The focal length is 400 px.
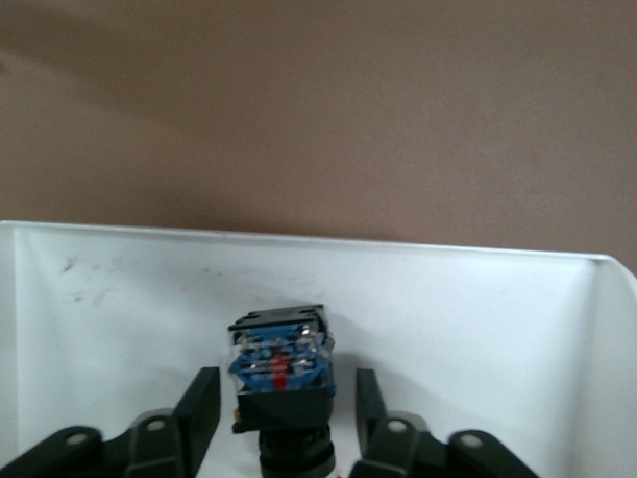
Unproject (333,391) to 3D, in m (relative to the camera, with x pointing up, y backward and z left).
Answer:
(-0.070, -0.185, -0.007)

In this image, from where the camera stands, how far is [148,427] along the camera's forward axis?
11.3 centimetres

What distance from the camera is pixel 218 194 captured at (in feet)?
1.02

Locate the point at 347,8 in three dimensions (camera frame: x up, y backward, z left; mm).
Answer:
(167, -291, -21)

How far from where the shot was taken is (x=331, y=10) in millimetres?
292

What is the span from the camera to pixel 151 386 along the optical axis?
219mm

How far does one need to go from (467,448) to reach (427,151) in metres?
0.23

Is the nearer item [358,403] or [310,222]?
[358,403]

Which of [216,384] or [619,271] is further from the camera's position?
[619,271]

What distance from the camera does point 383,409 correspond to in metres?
0.12

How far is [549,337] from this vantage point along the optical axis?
19.7cm

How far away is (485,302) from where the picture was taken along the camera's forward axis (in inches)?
7.85

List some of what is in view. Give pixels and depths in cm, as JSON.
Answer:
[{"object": "red button", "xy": [280, 390], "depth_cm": 15.4}, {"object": "drawer", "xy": [136, 292], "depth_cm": 21.8}]

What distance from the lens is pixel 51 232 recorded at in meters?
0.22

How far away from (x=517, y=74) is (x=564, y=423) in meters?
0.23

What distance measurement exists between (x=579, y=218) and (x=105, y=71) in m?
0.37

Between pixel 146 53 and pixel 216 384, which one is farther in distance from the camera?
pixel 146 53

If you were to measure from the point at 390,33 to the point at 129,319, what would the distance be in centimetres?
25.7
